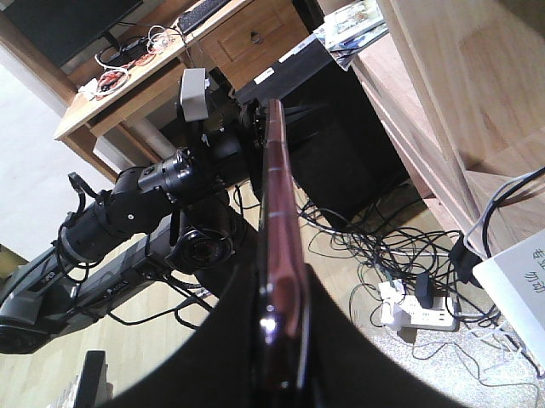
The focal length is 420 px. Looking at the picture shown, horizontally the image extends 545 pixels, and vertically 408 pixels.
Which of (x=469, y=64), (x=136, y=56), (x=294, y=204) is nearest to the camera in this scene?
(x=294, y=204)

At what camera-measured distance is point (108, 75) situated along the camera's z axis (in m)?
1.94

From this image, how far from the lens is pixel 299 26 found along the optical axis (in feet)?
5.86

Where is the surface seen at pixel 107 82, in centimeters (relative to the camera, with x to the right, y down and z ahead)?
(-73.9, -48.6, 190.0)

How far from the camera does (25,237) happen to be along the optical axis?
2532mm

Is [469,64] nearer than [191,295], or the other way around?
[469,64]

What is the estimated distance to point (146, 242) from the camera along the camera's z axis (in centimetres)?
48.9

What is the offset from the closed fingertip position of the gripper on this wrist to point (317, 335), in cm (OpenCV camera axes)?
(0.8, -0.2, -4.1)

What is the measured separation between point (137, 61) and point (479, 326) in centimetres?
168.2

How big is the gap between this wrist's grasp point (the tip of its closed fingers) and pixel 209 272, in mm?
383

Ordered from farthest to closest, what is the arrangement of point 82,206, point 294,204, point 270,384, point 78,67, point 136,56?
1. point 78,67
2. point 136,56
3. point 82,206
4. point 294,204
5. point 270,384

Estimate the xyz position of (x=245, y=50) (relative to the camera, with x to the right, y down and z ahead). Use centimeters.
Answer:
(-11.5, -60.4, 182.1)

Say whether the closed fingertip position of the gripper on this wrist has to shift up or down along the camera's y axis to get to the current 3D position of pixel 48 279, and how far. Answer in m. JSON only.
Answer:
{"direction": "down", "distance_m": 0.074}

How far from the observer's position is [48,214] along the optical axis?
248.3cm

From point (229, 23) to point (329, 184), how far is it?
81.8cm

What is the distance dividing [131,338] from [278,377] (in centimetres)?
199.9

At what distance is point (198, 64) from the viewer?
1.85 metres

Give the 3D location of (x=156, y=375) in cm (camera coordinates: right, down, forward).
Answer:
(-1.8, 2.9, 6.5)

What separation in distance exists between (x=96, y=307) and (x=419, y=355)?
0.94 m

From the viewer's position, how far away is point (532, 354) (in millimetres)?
334

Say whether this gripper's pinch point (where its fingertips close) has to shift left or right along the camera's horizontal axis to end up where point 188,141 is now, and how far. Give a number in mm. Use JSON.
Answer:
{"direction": "left", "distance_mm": 81}

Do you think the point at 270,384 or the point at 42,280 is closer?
the point at 270,384

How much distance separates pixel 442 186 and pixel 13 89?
2069 mm

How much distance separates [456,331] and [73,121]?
1712mm

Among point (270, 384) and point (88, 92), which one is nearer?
point (270, 384)

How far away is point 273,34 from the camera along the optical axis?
1793 mm

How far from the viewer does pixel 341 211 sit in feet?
5.06
